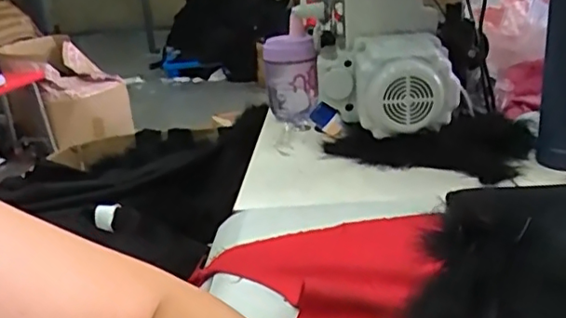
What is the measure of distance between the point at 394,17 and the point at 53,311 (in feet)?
2.091

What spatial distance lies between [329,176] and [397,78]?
141 millimetres

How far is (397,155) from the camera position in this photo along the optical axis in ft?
2.308

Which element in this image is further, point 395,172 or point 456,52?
point 456,52

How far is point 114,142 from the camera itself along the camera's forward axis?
156.6cm

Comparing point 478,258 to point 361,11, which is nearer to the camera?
point 478,258

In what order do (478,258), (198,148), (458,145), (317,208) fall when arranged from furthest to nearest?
(198,148)
(458,145)
(317,208)
(478,258)

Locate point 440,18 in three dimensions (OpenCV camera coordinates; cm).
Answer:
(21.5, -19.2, 80.4)

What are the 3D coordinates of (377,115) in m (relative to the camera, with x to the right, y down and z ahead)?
(0.111, -0.051, 0.692)

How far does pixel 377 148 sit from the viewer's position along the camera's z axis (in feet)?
2.386

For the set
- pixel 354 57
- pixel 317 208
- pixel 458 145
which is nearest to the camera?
pixel 317 208

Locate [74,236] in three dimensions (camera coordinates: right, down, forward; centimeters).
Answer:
(-11.2, 4.2, 31.8)

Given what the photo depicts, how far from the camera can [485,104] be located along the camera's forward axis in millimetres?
814

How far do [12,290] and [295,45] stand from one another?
2.170ft

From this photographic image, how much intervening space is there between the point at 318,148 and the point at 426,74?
0.560 feet

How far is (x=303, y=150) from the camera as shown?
78.7cm

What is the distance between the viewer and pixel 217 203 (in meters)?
1.226

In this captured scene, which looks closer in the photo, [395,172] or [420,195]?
[420,195]

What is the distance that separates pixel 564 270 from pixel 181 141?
1283 mm

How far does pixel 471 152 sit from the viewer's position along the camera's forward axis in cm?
66.9

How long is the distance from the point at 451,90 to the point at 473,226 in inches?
16.10

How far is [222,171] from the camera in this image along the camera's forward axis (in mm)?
1302

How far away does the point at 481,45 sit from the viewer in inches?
29.73
